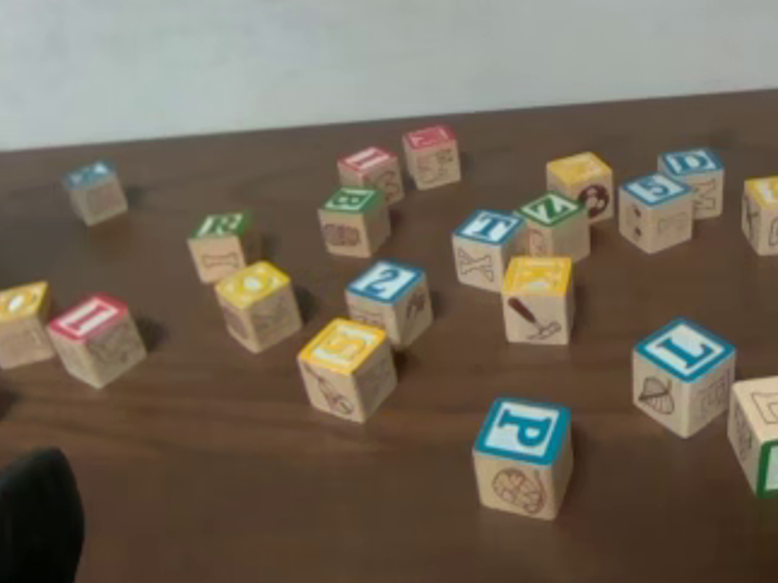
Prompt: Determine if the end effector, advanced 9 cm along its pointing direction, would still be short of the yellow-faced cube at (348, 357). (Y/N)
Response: Y

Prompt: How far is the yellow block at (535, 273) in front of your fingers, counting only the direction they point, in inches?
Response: 10.1 in

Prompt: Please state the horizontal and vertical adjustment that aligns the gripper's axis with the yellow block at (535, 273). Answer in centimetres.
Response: Right by 3.1 cm, down by 9.9 cm

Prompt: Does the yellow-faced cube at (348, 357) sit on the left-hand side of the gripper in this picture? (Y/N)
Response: Y

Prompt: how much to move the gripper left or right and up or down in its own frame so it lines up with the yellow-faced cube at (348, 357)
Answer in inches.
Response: Left by 2.1 in, down by 4.6 in

